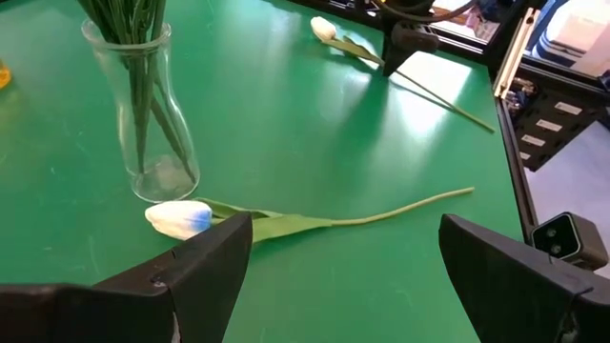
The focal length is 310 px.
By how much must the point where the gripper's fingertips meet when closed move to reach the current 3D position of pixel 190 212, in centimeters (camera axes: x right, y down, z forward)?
(-10.3, 1.0, 13.4)

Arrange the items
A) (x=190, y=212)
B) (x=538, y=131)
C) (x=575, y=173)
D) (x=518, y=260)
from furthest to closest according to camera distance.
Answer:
(x=575, y=173) → (x=538, y=131) → (x=190, y=212) → (x=518, y=260)

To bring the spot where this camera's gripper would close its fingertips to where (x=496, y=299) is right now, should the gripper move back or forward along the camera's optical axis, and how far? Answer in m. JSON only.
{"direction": "back", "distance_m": 0.033}

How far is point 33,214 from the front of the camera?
247mm

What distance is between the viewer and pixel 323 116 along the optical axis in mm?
407

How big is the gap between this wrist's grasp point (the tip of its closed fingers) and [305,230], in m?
0.183

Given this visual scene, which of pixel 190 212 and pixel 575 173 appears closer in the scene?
pixel 190 212

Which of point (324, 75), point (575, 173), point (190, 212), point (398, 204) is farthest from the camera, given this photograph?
point (575, 173)

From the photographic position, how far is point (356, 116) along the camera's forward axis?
1.382 ft

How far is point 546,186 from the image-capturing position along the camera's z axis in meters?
2.030

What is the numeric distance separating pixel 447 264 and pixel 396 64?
383mm

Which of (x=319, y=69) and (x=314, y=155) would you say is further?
(x=319, y=69)

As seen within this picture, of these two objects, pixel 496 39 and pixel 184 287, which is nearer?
pixel 184 287

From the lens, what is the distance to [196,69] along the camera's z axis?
0.417 meters

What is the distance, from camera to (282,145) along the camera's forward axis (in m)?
0.356

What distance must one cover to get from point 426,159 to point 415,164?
21 millimetres

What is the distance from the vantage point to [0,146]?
281 mm

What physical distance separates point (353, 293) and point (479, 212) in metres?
0.191

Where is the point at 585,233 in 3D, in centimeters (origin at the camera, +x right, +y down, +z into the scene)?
(25.4, 5.3, 27.9)

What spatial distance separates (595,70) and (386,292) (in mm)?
756

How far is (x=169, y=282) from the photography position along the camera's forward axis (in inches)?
2.56

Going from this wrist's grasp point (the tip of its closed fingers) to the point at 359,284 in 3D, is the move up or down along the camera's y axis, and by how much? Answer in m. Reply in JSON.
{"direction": "down", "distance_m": 0.075}

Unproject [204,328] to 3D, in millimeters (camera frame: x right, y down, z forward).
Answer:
(-27, 39, 79)

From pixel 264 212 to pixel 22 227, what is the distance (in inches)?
7.45

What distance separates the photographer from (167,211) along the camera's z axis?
9.53 inches

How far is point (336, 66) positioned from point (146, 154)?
344 mm

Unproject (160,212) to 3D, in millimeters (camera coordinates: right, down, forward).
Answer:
(-115, 29, 241)
